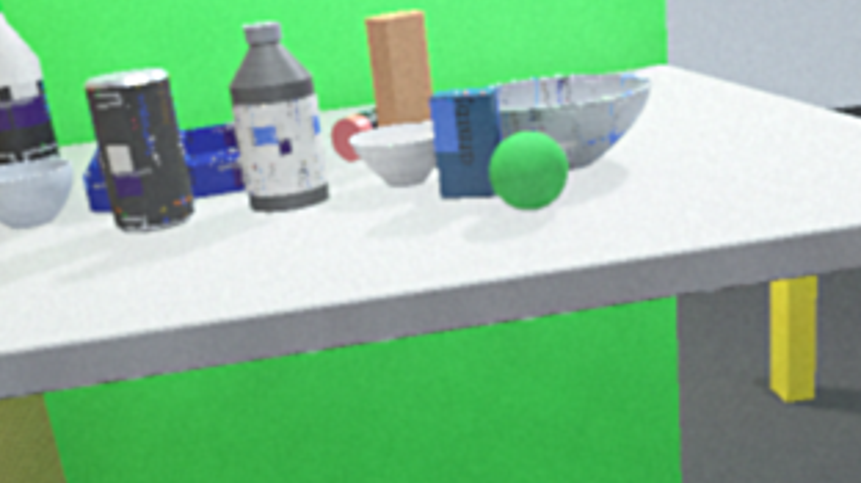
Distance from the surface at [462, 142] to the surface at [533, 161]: 3.6 in
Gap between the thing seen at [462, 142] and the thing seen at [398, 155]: 0.6 in
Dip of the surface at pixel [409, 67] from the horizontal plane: 90°
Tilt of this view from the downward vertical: 74°
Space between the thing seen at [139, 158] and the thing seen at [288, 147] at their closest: 1.7 in
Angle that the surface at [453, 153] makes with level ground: 90°
